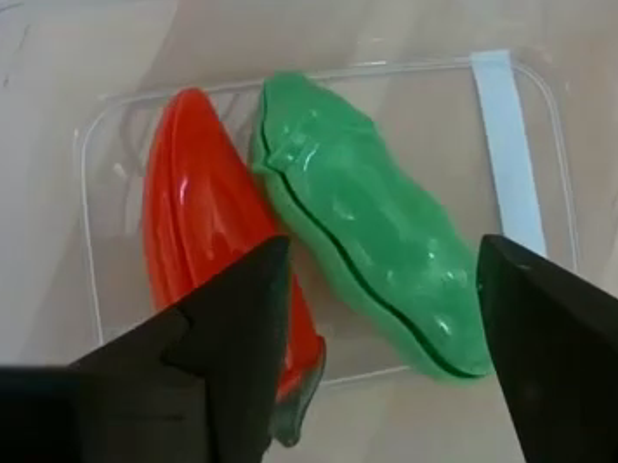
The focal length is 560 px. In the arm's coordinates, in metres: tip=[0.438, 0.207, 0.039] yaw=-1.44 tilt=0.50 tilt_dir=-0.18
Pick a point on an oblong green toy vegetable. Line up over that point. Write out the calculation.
Oblong green toy vegetable: at (370, 222)
Where the gripper would land: (373, 257)
Offset right in the picture: about -0.001 m
Offset up in the picture: about 0.008 m
Picture right, in the arm's axes = (cos(yaw), sin(yaw)) = (cos(-1.44), sin(-1.44)) = (0.130, -0.991)
Picture up, in the arm's axes = (-sin(yaw), cos(yaw)) = (0.991, 0.130)
Move = offset right * picture right + offset up * picture up = -0.001 * (0.130, -0.991) + 0.008 * (0.991, 0.130) = (0.008, 0.002) m
New position = tip + move = (0.438, 0.207) + (0.008, 0.002) = (0.446, 0.209) m
Length of the move = sqrt(0.008^2 + 0.002^2) = 0.008 m
Already lined up (within 0.02 m)? 0.008 < 0.02, so yes
